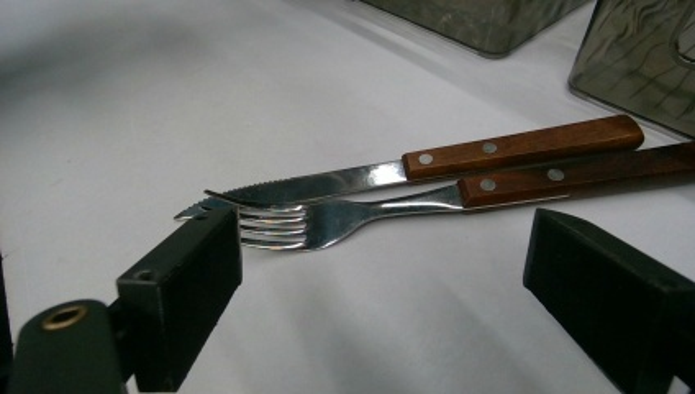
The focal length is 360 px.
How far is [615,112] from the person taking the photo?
16.8 centimetres

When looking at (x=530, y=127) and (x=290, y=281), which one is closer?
(x=290, y=281)

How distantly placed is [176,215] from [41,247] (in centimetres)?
6.6

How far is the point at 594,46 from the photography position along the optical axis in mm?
160

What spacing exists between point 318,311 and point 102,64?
0.275 metres

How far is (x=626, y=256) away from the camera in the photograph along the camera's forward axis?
6.4 cm

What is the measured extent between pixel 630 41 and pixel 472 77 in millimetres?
70

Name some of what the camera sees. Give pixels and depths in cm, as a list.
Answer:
- fork (328, 217): 15.0 cm

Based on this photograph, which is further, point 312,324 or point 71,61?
point 71,61

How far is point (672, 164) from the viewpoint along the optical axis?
5.29 inches

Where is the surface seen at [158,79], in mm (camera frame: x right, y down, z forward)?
(-133, -82, 249)

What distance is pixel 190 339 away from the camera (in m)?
0.068

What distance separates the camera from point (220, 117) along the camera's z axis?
0.210 metres

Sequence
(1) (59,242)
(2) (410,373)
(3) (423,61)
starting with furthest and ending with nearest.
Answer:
(3) (423,61) → (1) (59,242) → (2) (410,373)

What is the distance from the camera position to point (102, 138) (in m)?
0.214

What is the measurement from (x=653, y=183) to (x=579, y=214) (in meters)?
0.035

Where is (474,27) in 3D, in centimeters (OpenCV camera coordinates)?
(7.3, -9.7, 20.2)

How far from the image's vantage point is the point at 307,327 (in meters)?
0.125
